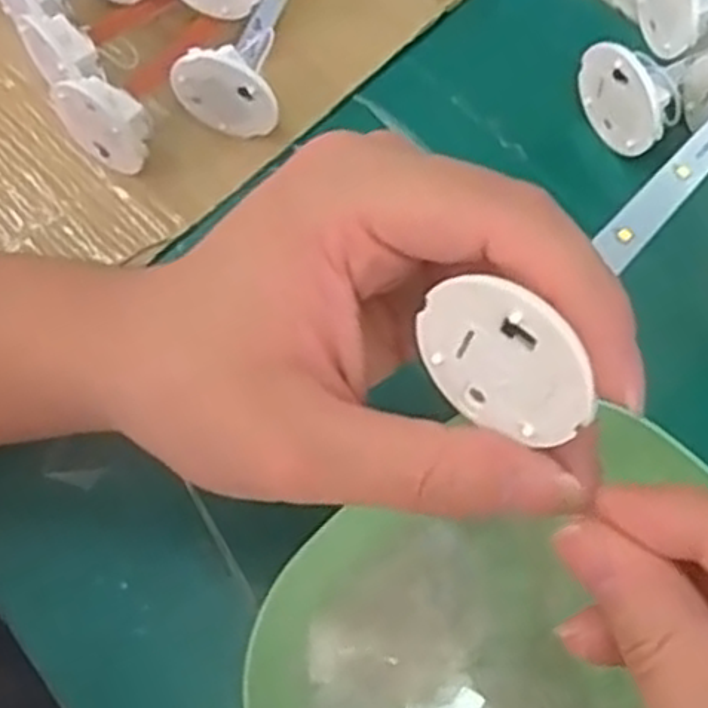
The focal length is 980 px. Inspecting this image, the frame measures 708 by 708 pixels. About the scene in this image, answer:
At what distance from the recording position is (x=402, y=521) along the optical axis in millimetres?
288

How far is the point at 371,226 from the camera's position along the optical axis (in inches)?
7.46

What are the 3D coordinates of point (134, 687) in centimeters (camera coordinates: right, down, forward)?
(-6.4, 9.8, 29.3)

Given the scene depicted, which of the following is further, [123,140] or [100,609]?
[123,140]

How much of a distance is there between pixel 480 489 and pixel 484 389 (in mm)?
20

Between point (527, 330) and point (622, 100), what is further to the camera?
point (622, 100)

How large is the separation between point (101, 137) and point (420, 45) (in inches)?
4.83

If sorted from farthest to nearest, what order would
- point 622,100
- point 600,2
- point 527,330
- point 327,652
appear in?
point 600,2
point 622,100
point 327,652
point 527,330

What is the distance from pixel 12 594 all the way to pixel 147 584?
4.0 cm

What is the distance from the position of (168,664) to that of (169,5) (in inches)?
9.31

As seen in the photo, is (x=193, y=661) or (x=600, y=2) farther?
(x=600, y=2)

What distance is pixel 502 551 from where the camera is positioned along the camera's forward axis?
0.284m

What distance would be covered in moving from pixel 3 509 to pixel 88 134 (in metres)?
0.133

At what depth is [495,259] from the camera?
18.1 cm

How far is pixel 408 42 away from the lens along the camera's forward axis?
367mm

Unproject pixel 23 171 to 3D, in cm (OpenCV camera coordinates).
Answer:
(-12.2, -6.8, 36.8)

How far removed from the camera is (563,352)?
0.178 m

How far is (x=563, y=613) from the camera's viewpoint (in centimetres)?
27.8

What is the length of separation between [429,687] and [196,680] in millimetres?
70

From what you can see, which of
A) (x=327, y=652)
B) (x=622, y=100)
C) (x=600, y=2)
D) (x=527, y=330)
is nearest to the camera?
(x=527, y=330)

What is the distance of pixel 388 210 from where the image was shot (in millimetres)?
187

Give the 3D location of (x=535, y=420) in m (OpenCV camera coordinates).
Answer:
(0.035, 0.013, 0.190)

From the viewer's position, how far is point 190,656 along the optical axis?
0.970ft
